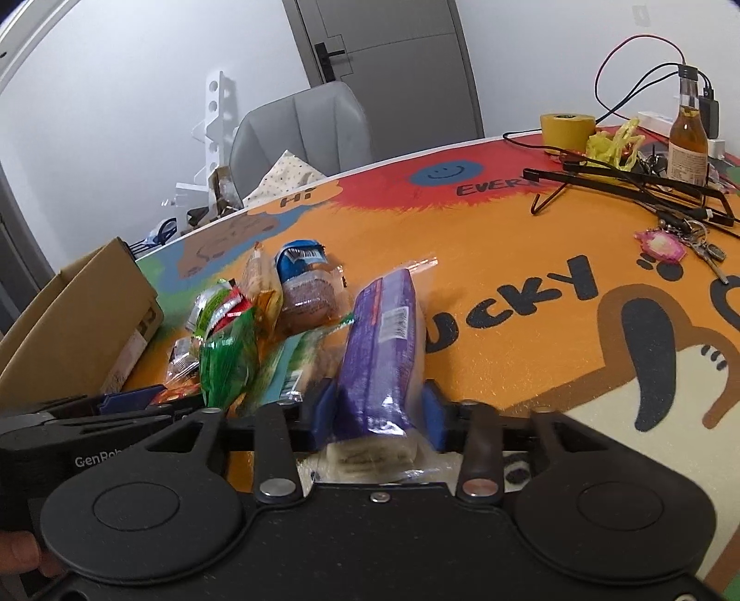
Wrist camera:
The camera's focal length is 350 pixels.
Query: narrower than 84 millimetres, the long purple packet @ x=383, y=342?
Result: Yes.
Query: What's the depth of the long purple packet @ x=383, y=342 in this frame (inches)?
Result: Roughly 5.8 inches.
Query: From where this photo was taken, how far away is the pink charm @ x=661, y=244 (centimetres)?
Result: Roughly 20.4 centimetres.
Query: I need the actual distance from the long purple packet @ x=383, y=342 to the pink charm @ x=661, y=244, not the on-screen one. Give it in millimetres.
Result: Roughly 238 millimetres.
